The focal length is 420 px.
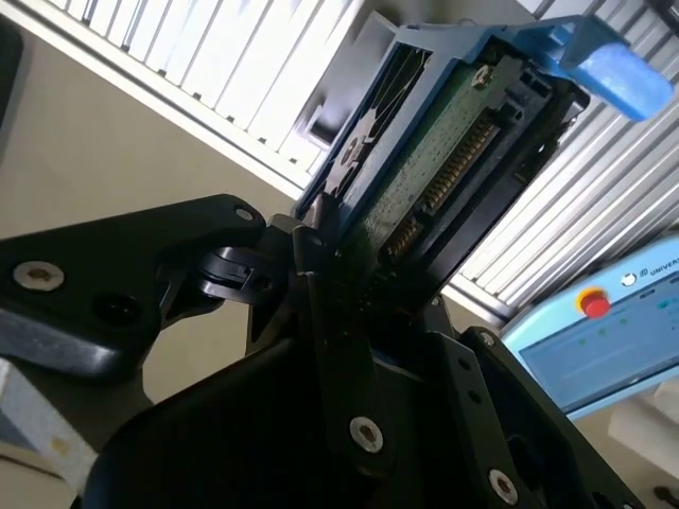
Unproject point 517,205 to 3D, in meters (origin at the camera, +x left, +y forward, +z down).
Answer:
(-0.207, 0.483, -0.054)

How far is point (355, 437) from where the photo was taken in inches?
2.60

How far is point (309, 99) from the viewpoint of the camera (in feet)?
1.431

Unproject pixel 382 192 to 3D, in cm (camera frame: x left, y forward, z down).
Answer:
(-1.3, 12.4, -1.7)

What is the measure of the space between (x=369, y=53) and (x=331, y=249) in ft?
1.104

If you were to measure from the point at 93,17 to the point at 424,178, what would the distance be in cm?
44.6

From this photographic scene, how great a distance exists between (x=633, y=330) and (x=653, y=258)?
4.25 inches

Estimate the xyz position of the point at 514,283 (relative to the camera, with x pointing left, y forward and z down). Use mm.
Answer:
(-225, 535, 40)

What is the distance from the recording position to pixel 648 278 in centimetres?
49.2

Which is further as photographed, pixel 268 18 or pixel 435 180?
pixel 268 18

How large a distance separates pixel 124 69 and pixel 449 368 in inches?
18.44

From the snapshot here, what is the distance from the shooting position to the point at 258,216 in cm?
11.4

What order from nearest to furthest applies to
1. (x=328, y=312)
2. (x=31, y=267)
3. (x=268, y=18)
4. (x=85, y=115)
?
(x=31, y=267), (x=328, y=312), (x=268, y=18), (x=85, y=115)

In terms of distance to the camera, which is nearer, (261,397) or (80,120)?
(261,397)

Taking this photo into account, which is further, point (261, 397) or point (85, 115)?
point (85, 115)

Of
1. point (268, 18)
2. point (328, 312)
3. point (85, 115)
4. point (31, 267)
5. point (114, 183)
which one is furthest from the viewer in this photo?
point (114, 183)

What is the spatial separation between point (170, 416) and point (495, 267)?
51.4 cm

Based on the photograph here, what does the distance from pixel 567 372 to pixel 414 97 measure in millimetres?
560

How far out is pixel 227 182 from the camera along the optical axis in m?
0.487

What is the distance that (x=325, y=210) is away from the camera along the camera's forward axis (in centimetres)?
14.8

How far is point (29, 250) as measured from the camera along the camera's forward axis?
0.230 feet

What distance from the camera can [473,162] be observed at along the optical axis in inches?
3.95

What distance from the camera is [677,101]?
16.71 inches
